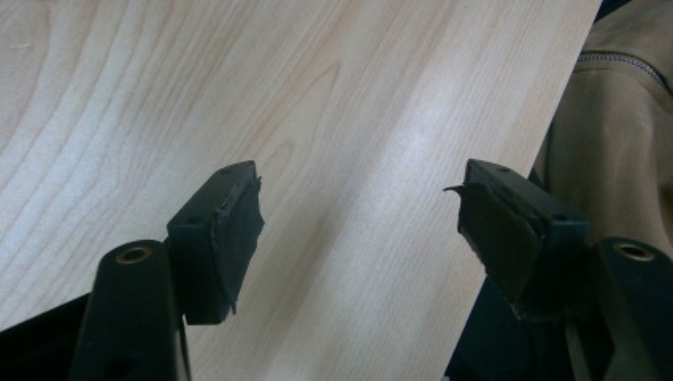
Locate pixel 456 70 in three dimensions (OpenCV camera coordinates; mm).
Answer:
(69, -68, 195)

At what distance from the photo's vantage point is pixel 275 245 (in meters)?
0.165

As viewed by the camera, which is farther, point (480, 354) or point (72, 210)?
point (480, 354)

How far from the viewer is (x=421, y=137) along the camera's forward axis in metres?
0.187

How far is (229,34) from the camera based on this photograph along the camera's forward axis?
0.551 ft

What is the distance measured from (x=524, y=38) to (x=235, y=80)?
0.172m

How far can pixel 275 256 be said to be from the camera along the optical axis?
0.165 metres

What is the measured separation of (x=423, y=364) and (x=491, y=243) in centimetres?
12.1

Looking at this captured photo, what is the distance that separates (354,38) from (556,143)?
6.63 inches

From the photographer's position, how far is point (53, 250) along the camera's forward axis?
0.478 ft

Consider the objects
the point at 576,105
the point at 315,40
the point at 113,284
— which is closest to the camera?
the point at 113,284

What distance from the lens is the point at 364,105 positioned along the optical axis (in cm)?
18.1

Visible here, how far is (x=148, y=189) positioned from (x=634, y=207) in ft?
0.873

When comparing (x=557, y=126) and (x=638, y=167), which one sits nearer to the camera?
(x=638, y=167)

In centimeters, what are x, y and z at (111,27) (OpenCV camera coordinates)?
(-10.3, -7.5, 15.7)

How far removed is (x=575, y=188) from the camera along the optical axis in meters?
0.228

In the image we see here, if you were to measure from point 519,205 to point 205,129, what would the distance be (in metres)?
0.138

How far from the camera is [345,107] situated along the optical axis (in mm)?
178

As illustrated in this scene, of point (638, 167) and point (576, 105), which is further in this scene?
point (576, 105)

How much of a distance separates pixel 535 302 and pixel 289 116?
133 mm

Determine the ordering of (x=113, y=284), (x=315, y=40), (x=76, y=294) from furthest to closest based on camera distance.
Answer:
(x=315, y=40) > (x=76, y=294) > (x=113, y=284)

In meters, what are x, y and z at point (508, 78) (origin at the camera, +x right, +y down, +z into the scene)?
(0.103, -0.066, 0.202)

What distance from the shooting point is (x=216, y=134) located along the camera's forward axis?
0.163 m
